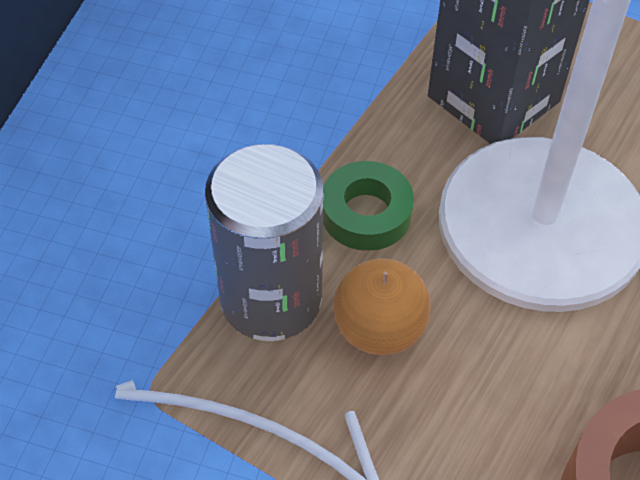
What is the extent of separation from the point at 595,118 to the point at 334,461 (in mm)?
336

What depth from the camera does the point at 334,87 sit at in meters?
0.776

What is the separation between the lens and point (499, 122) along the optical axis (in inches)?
28.30

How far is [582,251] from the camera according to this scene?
2.205ft

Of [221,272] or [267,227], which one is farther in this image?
[221,272]

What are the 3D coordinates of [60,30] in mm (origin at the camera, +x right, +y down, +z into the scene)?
(-204, -165, 804)

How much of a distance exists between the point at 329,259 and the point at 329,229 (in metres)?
0.021

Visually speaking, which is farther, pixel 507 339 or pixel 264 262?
pixel 507 339

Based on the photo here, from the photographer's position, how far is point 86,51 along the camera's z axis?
796mm

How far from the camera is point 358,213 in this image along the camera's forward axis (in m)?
0.706

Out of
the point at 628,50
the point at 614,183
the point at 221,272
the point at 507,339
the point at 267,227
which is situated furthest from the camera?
the point at 628,50

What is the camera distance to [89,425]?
0.615 metres

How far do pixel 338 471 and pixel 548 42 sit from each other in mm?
314

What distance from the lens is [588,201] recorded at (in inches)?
27.40

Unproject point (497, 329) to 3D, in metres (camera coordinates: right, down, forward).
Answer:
(0.114, 0.057, 0.654)

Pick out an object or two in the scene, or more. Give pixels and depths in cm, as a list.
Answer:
- can [267, 240]: 55.2 cm

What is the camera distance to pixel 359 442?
60.2 cm

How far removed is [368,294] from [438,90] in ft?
0.701
